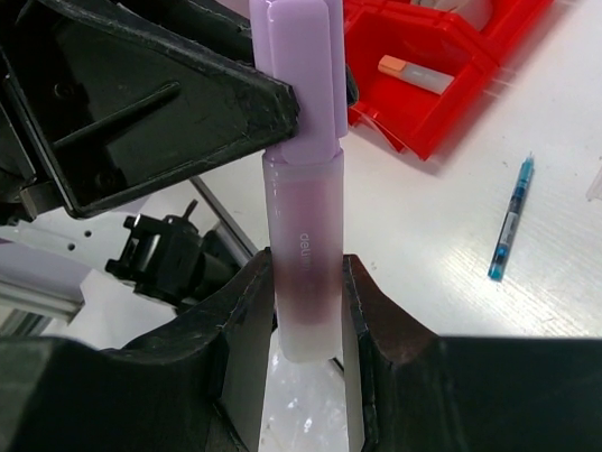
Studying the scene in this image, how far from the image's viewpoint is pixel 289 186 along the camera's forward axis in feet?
0.41

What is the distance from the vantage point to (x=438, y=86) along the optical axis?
0.47 m

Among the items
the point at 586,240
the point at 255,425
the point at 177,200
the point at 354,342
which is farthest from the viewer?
the point at 177,200

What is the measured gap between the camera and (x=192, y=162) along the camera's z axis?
126 mm

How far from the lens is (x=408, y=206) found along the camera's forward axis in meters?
0.45

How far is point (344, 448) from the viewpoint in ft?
1.25

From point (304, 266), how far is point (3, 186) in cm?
16.8

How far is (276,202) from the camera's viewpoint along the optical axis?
5.09 inches

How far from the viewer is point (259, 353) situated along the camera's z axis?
0.370 ft

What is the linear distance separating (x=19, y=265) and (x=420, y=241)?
62.3cm

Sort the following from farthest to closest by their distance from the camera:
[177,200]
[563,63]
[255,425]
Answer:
[177,200] → [563,63] → [255,425]

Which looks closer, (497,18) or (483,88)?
(483,88)

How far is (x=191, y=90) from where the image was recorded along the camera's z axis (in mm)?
117

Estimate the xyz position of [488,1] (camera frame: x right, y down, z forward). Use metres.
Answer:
(0.209, -0.250, 0.468)

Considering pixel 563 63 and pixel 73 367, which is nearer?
pixel 73 367

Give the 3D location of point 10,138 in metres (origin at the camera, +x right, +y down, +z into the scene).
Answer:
(-0.096, -0.029, 0.149)

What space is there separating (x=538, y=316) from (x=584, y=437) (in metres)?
0.35

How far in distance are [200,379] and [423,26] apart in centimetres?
45.7

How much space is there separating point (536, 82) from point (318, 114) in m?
0.39

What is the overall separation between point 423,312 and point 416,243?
0.224 feet

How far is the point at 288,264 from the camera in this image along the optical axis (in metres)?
0.14

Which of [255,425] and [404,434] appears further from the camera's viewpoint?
[255,425]

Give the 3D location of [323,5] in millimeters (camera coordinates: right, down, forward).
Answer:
(5, -53, 103)
